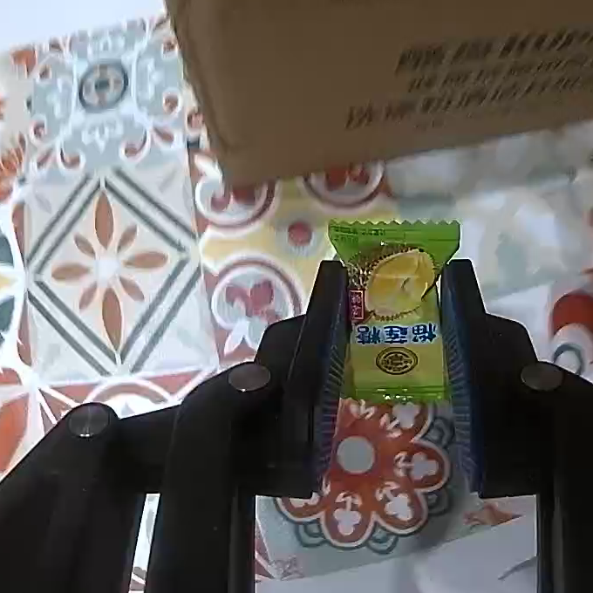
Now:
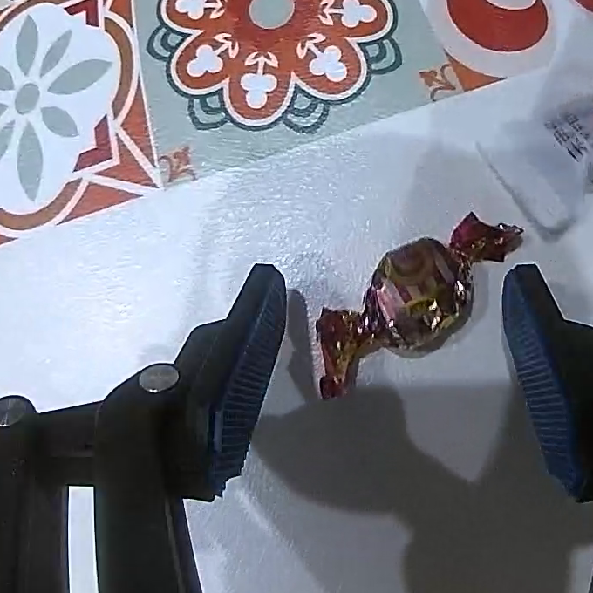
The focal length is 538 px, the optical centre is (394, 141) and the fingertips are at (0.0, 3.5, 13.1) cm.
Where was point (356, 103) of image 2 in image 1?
[418, 536]
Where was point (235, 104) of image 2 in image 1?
[330, 530]
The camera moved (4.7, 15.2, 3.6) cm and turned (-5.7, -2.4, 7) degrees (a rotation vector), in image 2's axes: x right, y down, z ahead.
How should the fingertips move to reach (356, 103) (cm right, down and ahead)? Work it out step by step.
In image 1: (418, 536)
Lens distortion: too large to triangulate
Depth by eye ≈ 15.5 cm
Right of the camera = (x - centre x) * depth / focal length = (356 - 394) * 15.5 / 538 = -1.1 cm
Down from the camera = (y - centre y) * depth / focal length = (103 - 141) * 15.5 / 538 = -1.1 cm
From the fingertips = (right, down, depth) - fingertips = (-1.1, -1.1, 15.5) - (0.0, 3.5, 13.1) = (-1.1, -4.6, 2.4) cm
Would closing now pinch that exact spot? no
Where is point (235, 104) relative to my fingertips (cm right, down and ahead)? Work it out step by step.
In image 1: (330, 530)
Lens distortion: too large to triangulate
Depth by eye ≈ 15.3 cm
Right of the camera = (x - centre x) * depth / focal length = (235 - 394) * 15.3 / 538 = -4.5 cm
Down from the camera = (y - centre y) * depth / focal length = (104 - 141) * 15.3 / 538 = -1.1 cm
From the fingertips = (right, down, depth) - fingertips = (-4.5, -1.1, 15.3) - (0.0, 3.5, 13.1) = (-4.5, -4.6, 2.2) cm
Would closing now pinch that exact spot? no
